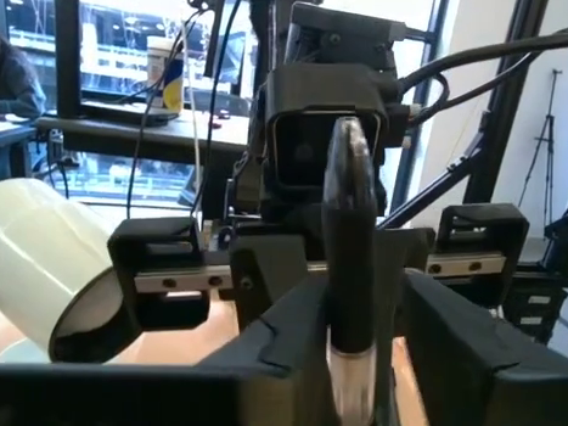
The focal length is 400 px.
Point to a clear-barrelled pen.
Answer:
(348, 236)

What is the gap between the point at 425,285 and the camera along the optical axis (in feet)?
0.291

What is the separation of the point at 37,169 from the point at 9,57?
0.739m

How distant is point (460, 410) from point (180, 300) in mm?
150

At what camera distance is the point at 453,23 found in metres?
2.929

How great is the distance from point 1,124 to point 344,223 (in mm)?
2169

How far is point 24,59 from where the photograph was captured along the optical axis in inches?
87.87

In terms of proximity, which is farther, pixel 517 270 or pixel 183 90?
pixel 183 90

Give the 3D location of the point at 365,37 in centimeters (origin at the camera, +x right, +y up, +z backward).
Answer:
(4.6, 9.8, -21.5)

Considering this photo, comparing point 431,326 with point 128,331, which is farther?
point 128,331

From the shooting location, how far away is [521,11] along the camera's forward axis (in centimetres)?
55.4

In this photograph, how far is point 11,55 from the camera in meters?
2.197

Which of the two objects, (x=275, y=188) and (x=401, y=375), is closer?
(x=275, y=188)

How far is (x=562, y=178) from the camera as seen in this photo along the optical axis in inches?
128.96

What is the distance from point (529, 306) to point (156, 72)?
1.096m

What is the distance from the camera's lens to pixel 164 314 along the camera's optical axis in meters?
0.194

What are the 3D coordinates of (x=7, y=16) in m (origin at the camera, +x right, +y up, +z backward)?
(-1.670, 1.195, -2.547)

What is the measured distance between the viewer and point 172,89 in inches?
45.38
